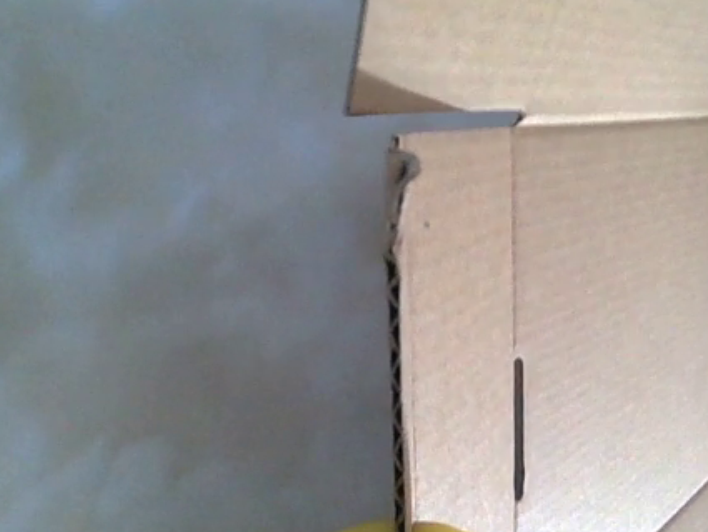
Query: Guess how far point 160,260 is from the lens. Tell me briefly.
Result: The range from the camera to point 160,260 is 18.8 centimeters.
Query: Less than 9 centimeters from the camera: is that where point 2,474 is? (Y/N)
Result: N
Query: Please tell me the depth of point 622,402 as seen from the camera. Tell me briefly.
Result: In this image, the depth of point 622,402 is roughly 20.0 centimeters.
Query: How far is it from point 160,260 over to point 120,321? Tell me briefly.
Result: The distance from point 160,260 to point 120,321 is 2.0 centimeters.
